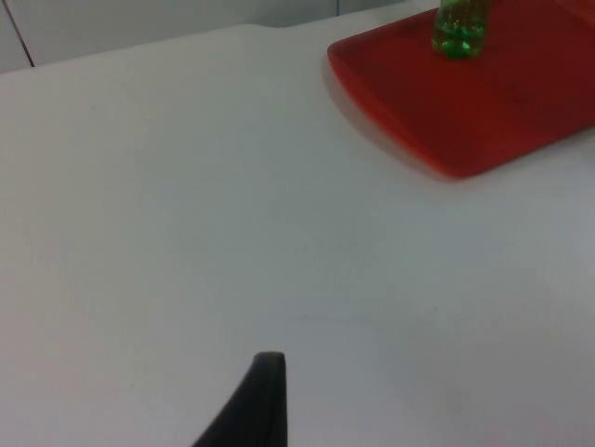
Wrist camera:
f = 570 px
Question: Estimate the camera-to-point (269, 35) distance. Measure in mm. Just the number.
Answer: 725

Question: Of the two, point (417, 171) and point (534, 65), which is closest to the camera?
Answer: point (417, 171)

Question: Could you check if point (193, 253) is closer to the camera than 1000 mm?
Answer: Yes.

